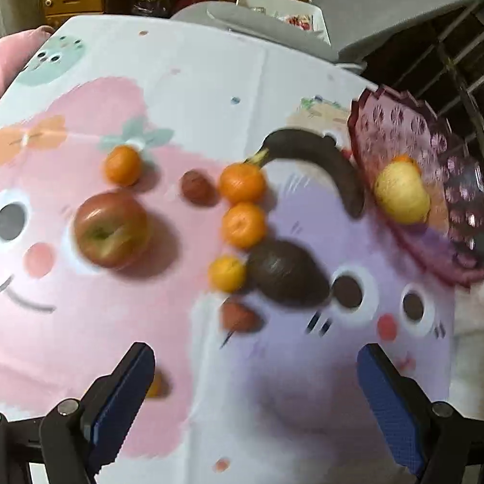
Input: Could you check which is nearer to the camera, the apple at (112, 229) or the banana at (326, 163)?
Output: Closer: the apple
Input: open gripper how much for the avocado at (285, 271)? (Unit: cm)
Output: I'd say 5.4 cm.
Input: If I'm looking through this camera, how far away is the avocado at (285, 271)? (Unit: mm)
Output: About 238 mm.
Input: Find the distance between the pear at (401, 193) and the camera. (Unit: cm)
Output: Approximately 28.8 cm.
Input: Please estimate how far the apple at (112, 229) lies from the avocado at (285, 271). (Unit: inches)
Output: Around 5.5 in.
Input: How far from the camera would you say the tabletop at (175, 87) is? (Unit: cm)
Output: That's 30.5 cm.
